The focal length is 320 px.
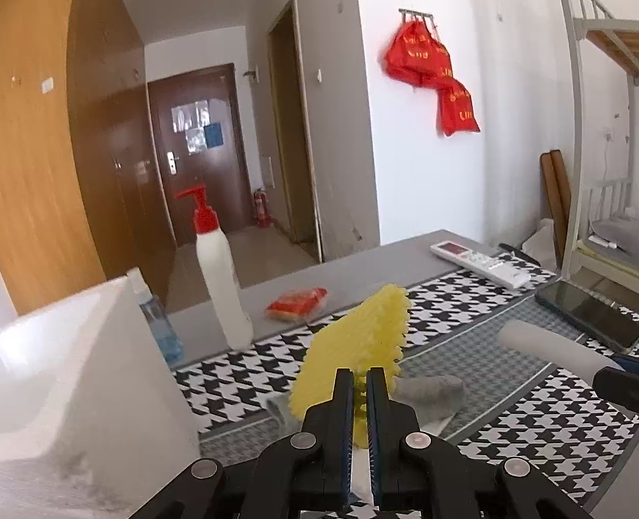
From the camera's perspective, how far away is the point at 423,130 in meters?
1.396

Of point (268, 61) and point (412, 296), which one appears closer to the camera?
point (412, 296)

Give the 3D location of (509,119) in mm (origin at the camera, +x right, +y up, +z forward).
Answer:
(1104, 886, 1562)

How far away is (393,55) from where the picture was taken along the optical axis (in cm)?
114.0

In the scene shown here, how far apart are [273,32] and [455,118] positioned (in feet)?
6.030

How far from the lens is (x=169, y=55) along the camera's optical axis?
2.883m

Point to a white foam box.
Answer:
(44, 401)

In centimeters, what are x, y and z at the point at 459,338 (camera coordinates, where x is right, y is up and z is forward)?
(15.9, -8.8, 33.2)

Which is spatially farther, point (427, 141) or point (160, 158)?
point (160, 158)

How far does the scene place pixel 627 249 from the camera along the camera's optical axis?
3.084ft

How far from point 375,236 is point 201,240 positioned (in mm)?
1265

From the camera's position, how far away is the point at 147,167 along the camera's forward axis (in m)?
2.679

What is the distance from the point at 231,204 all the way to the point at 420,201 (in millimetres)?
2743

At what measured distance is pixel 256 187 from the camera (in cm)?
379.6

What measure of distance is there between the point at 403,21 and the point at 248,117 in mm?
2674

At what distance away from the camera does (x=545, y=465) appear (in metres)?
0.162

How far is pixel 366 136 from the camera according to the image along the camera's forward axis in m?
1.372

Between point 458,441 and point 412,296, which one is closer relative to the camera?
point 458,441
